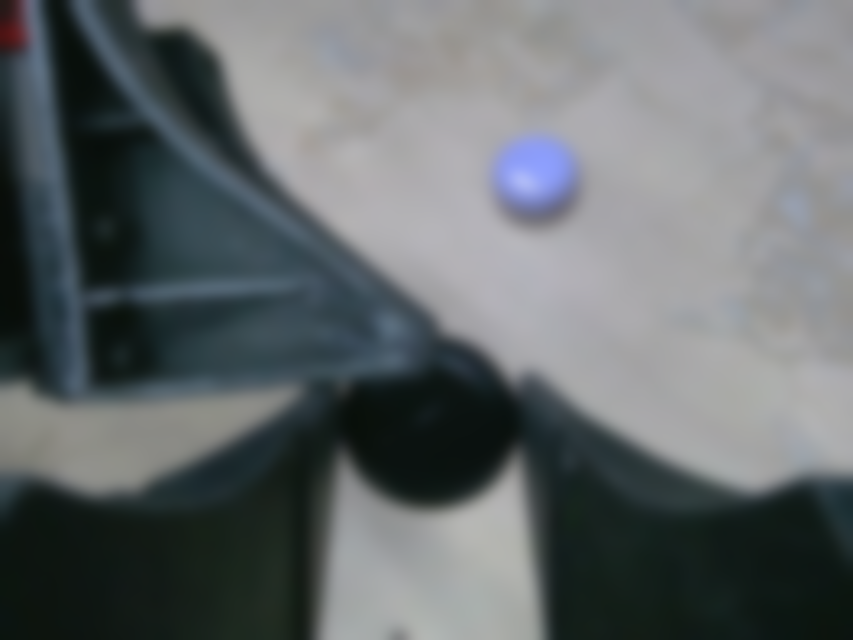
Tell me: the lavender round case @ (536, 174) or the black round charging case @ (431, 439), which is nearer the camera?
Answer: The black round charging case sits closer.
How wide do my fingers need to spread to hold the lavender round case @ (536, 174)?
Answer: The lavender round case @ (536, 174): about 0.049 m.
